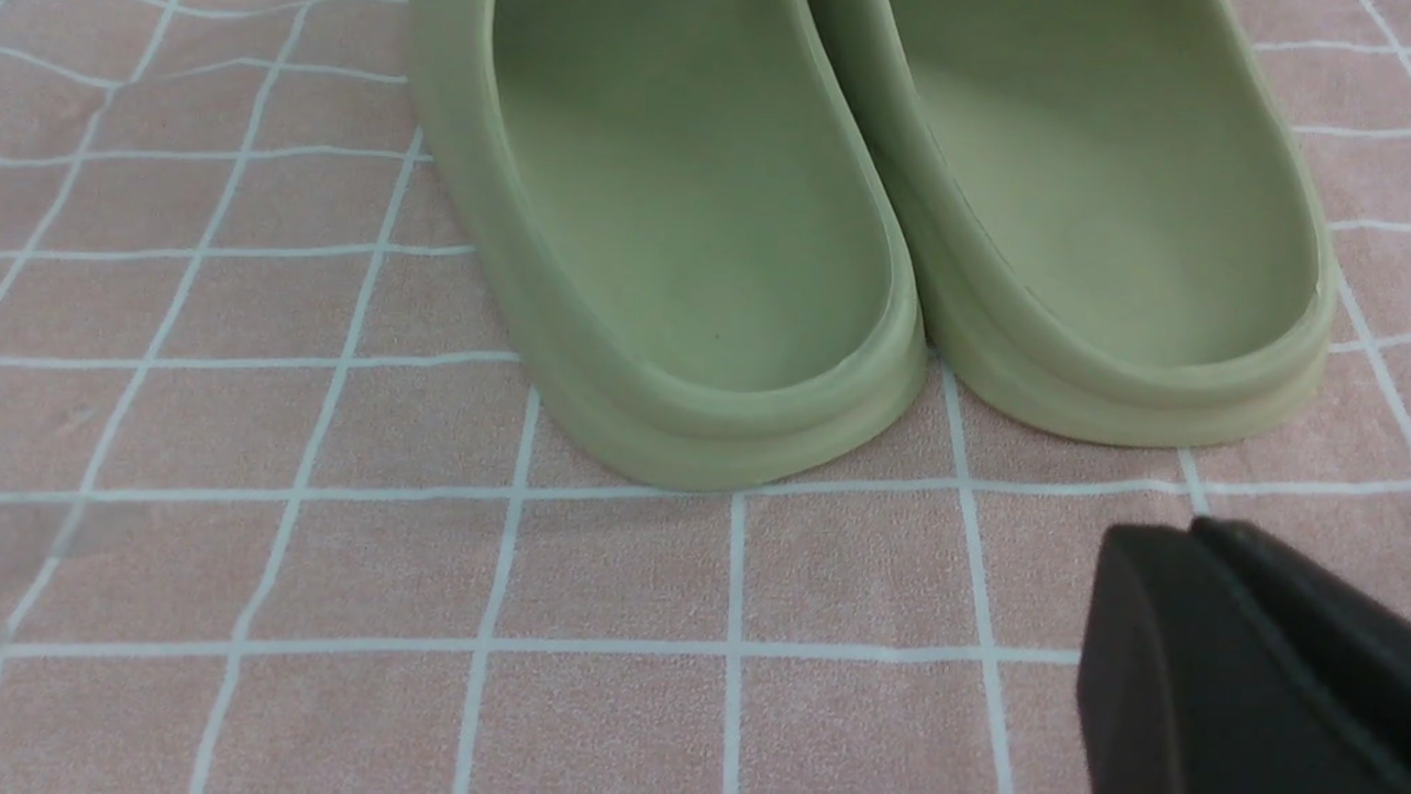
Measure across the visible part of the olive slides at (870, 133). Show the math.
Real span ≈ 20.1 cm
Opposite edges: (442, 176), (1266, 95)
Span in pixels = √((1266 - 442)² + (176 - 95)²) = 828 px
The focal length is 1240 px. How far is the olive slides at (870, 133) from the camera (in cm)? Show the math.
Distance = focal length × real span / span in pixels = 1240 × 20.1 / 828 = 30.1 cm
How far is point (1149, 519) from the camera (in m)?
0.26
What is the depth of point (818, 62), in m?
0.30
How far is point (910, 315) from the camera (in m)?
0.27
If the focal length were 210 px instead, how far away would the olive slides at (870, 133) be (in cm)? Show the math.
Distance = focal length × real span / span in pixels = 210 × 20.1 / 828 = 5.1 cm
